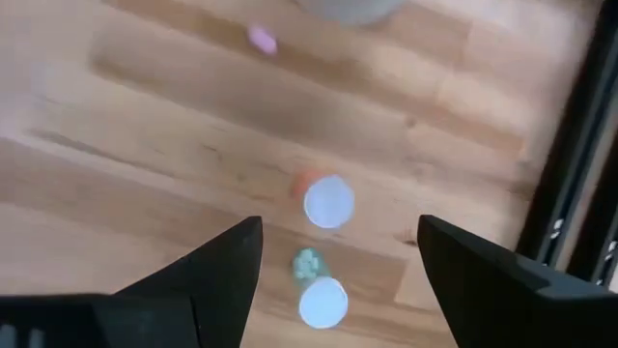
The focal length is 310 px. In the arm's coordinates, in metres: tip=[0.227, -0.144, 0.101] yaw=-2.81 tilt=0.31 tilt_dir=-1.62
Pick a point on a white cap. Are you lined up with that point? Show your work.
White cap: at (326, 204)
Going straight down, the gripper lands at: (311, 188)
Offset right in the picture ~ 0.008 m
Offset up in the picture ~ -0.008 m
Picture right, in the arm's axes = (cos(yaw), sin(yaw)) = (cos(-2.81), sin(-2.81)) = (-0.946, -0.326)
Picture up, in the arm's axes = (-sin(yaw), cos(yaw)) = (0.326, -0.946)
Move = offset right * picture right + offset up * picture up = 0.008 * (-0.946, -0.326) + (-0.008) * (0.326, -0.946) = (-0.010, 0.005) m
Goal = tip + move = (0.227, -0.144) + (-0.010, 0.005) = (0.217, -0.139) m
Distance to move = sqrt((-0.010)**2 + 0.005**2) = 0.011 m
Lined up (within 0.02 m)? 0.011 < 0.02, so yes
